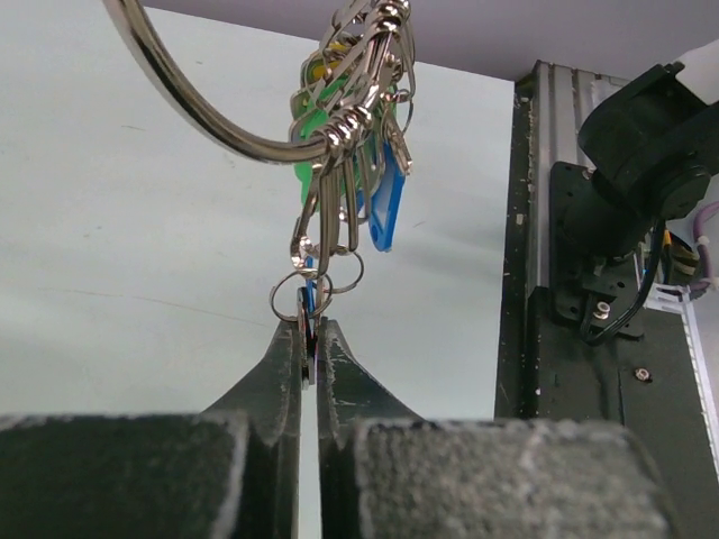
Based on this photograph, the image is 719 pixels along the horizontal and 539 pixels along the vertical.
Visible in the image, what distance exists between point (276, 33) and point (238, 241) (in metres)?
0.410

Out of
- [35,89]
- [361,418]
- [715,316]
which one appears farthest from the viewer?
[35,89]

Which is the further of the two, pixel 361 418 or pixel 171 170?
pixel 171 170

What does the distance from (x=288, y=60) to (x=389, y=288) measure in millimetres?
356

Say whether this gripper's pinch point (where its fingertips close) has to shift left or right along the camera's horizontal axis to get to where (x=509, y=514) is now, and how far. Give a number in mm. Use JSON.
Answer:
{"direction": "right", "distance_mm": 24}

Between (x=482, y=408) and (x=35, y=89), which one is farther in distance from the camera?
(x=35, y=89)

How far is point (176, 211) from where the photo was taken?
42.2cm

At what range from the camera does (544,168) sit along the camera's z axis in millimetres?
518

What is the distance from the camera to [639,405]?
1.184 feet

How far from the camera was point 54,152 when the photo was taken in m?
0.448

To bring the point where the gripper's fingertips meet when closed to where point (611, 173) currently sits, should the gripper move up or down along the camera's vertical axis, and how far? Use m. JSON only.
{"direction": "up", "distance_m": 0.088}

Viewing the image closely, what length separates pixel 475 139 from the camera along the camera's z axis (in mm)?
540

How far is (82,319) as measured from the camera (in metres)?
0.346

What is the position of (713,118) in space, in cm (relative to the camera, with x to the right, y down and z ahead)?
(22.2, -9.5, 32.2)

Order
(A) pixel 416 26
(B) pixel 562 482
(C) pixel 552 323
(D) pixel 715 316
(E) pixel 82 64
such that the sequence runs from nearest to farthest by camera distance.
(B) pixel 562 482 < (C) pixel 552 323 < (D) pixel 715 316 < (E) pixel 82 64 < (A) pixel 416 26

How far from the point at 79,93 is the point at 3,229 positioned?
0.202 m

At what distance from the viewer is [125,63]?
552 millimetres

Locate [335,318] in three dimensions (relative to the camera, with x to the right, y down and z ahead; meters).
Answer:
(-0.020, 0.038, 0.378)

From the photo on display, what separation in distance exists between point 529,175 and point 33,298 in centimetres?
48.4

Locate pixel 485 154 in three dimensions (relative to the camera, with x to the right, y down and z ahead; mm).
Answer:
(133, -122, 527)

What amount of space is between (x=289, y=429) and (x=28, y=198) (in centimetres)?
45.6

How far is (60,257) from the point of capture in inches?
14.80

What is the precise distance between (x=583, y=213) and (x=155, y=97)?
45.0 cm

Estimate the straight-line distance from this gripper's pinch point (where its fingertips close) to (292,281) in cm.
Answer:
24.6

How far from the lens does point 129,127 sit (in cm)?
48.4

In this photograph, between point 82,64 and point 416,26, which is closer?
point 82,64

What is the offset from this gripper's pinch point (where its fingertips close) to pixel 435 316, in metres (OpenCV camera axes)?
(0.074, 0.018, 0.244)
